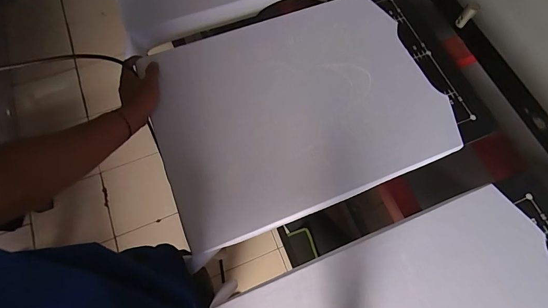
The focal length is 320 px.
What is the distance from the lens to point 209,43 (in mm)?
668

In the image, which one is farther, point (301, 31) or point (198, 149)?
point (301, 31)

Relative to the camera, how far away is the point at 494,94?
795mm

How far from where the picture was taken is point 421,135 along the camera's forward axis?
0.590m

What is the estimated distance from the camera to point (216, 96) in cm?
64.5

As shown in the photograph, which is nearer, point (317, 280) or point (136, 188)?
point (317, 280)

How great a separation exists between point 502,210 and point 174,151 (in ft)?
1.912

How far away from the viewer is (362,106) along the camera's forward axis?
2.049 ft

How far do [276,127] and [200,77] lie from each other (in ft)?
0.599

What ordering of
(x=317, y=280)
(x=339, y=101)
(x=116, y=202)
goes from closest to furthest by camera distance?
(x=317, y=280) < (x=339, y=101) < (x=116, y=202)

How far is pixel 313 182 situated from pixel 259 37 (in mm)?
326

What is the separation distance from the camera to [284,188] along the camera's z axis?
569mm

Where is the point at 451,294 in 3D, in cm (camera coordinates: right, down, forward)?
(27.6, 21.9, 49.7)

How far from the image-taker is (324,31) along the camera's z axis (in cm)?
68.4

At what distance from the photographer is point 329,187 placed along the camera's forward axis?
0.557m

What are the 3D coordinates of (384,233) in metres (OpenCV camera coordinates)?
(0.180, 0.128, 0.522)

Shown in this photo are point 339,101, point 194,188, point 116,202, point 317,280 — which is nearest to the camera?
point 317,280

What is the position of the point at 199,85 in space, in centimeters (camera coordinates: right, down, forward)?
(-14.5, -13.5, 64.4)

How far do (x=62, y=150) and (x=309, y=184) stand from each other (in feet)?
1.239

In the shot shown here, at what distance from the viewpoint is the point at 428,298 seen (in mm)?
495

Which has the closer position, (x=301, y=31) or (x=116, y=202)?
(x=301, y=31)

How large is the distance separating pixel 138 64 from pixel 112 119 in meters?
0.155

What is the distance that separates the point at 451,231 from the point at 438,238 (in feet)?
0.095
